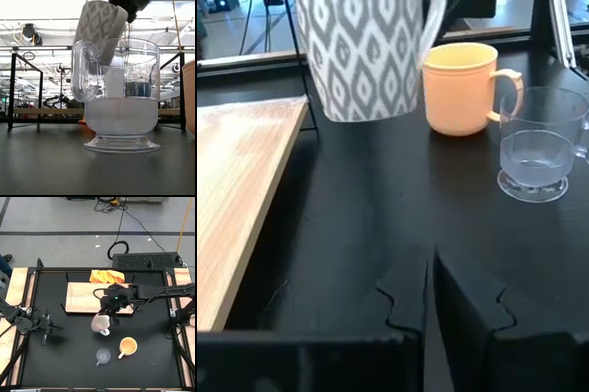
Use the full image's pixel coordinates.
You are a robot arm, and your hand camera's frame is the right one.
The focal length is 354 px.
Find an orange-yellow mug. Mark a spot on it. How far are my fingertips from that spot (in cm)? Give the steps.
Where the fingertips would meet: pixel (429, 261), depth ~ 11.0 cm
Orange-yellow mug: pixel (460, 88), depth ~ 35.7 cm
Ahead = object depth - fingertip depth = 35.7 - 11.0 = 24.7 cm
Right of the fingertips ~ 5.5 cm
Down from the fingertips ~ -13.2 cm
Total distance = sqrt(ahead**2 + right**2 + down**2) = sqrt(24.7**2 + 5.5**2 + (-13.2)**2) = 28.5 cm
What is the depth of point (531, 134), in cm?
27.4
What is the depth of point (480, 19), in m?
0.772
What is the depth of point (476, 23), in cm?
77.1
